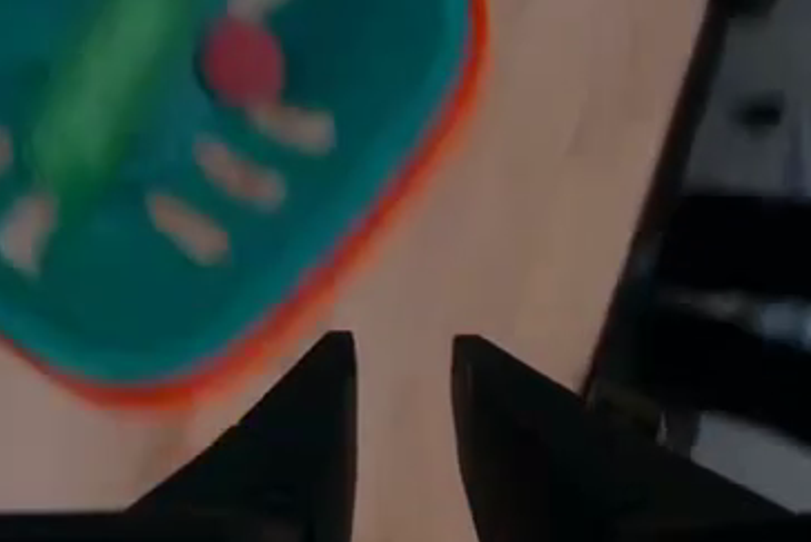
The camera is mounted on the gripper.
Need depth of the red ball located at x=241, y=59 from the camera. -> ~27.1 cm
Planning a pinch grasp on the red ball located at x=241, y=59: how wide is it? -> ~3.1 cm
